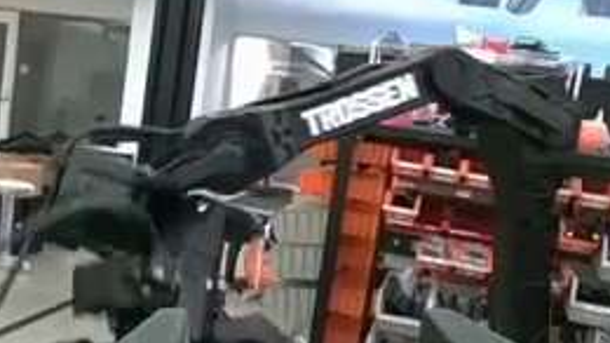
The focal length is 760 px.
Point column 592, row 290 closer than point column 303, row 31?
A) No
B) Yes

B

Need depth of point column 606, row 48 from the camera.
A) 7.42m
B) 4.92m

B

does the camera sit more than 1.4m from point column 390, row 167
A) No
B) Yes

B

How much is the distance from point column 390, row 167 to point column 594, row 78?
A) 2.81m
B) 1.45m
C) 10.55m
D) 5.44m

A

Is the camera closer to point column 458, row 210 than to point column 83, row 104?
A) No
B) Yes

B

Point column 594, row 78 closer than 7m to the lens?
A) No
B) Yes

B

